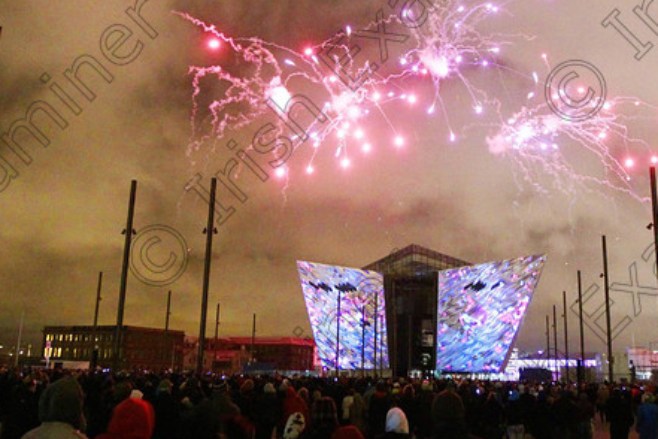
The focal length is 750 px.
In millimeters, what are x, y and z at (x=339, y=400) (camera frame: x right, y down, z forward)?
(301, 4471, 18787)

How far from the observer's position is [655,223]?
27.8m

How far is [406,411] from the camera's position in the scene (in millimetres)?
15131

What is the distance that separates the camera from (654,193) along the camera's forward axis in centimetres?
2819

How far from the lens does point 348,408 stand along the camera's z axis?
13984 mm

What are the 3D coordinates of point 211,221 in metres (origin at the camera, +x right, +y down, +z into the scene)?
(-5.13, 0.08, 33.46)

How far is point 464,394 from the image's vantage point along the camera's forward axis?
2067 cm

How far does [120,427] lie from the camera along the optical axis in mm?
4526

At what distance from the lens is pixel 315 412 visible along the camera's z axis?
6.26 m

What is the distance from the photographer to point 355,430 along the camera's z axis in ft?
13.3

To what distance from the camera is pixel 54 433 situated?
458 cm
